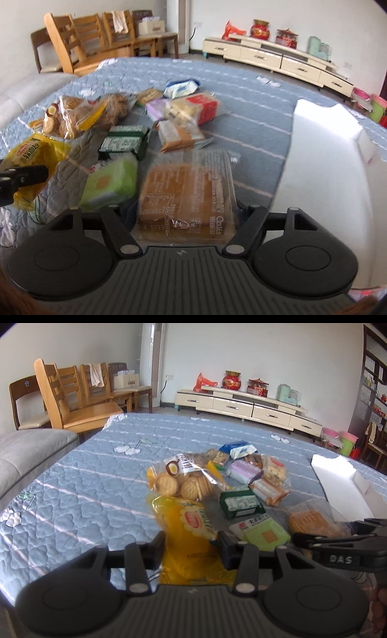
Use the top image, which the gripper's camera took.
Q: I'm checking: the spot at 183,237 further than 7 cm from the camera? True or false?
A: true
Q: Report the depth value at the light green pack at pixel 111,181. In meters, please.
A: About 0.149 m from the camera.
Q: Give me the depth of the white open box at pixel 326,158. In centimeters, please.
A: The camera is 20.3 cm from the white open box at pixel 326,158.
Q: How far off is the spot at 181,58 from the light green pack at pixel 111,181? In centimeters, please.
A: Roughly 259.5 cm in a straight line.
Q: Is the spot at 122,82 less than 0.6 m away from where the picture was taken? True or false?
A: true
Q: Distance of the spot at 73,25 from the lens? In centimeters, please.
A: Close to 97.9 cm.
